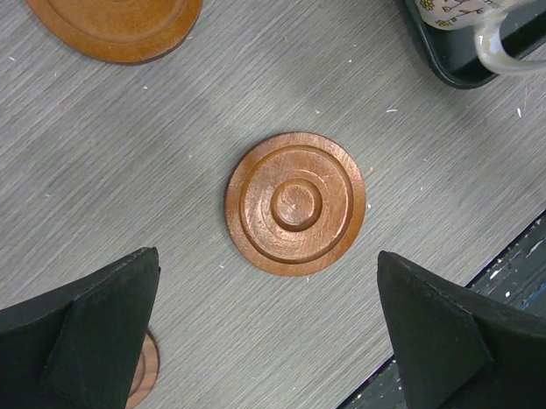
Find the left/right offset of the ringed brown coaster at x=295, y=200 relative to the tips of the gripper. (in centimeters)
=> Just about 1.9 centimeters right.
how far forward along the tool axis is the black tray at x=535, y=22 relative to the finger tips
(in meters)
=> 0.235 meters forward.
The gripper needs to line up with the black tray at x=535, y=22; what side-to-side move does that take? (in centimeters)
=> Around 21.8 centimeters right.
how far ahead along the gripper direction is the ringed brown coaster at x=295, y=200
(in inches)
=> Roughly 4.3 inches ahead of the tips.
